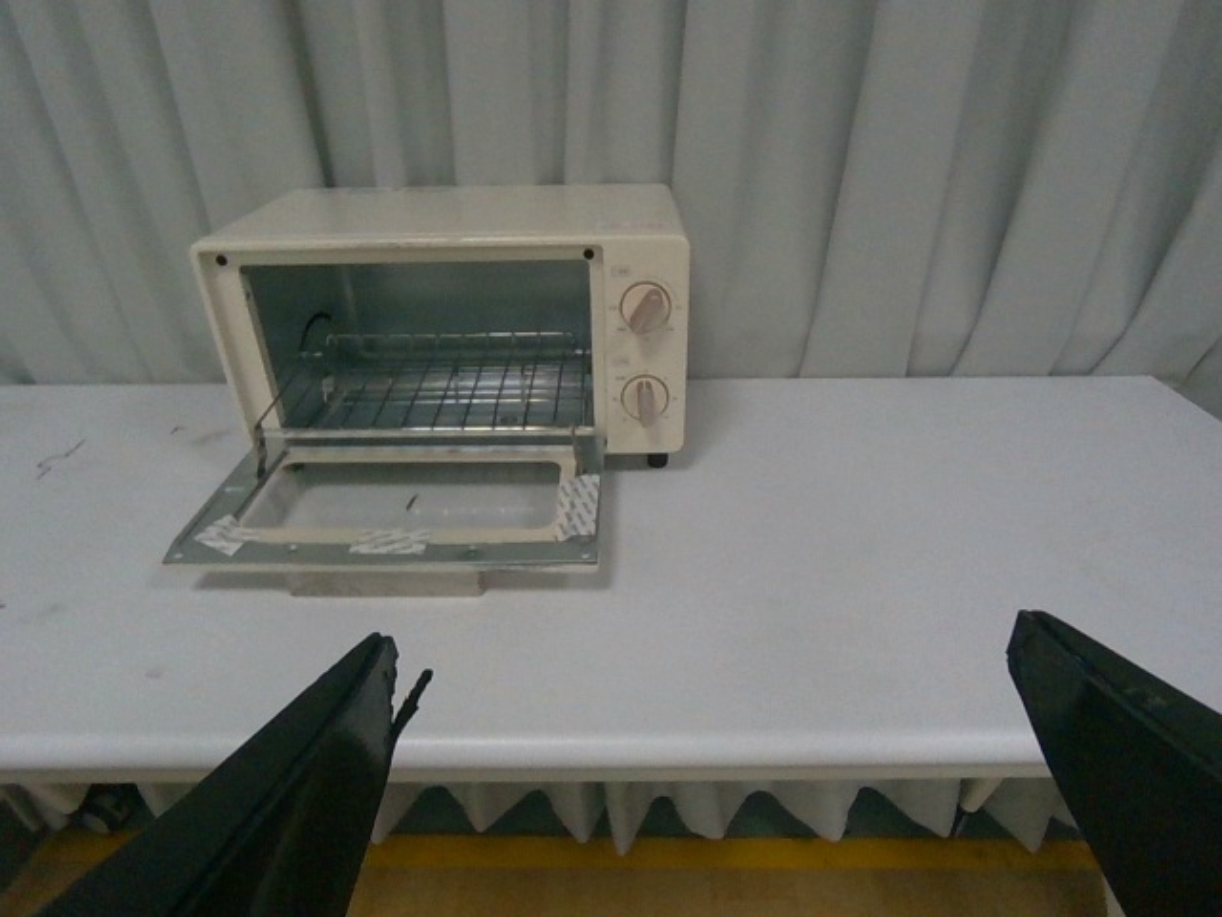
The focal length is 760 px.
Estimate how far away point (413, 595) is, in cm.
50.1
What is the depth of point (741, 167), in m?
0.682
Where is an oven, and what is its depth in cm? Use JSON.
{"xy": [443, 352], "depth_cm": 74.3}
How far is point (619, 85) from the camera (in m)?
0.652
